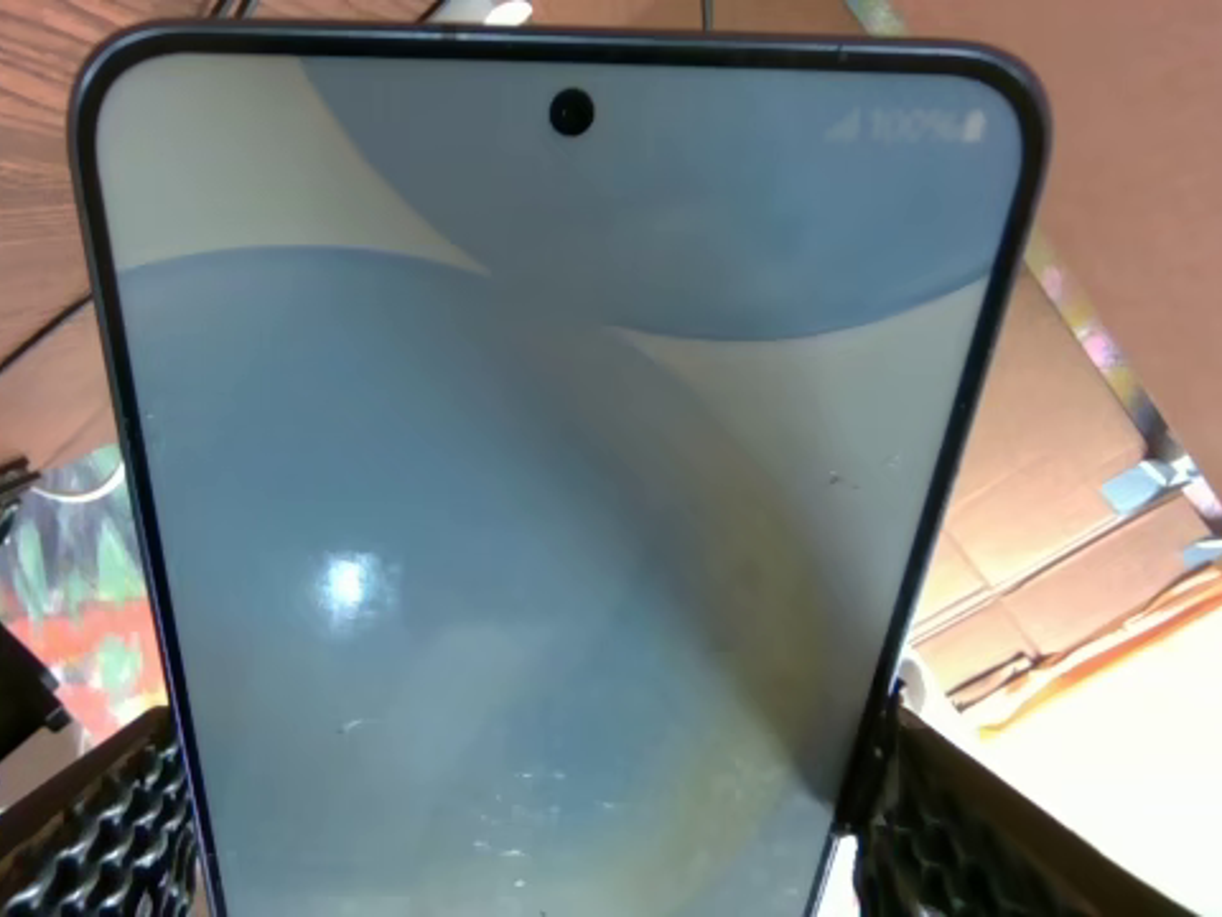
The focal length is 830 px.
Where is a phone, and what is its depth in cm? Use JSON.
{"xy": [551, 291], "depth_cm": 6.9}
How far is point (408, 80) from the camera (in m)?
0.062
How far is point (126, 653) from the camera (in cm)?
120.6
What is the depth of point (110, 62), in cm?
6.2
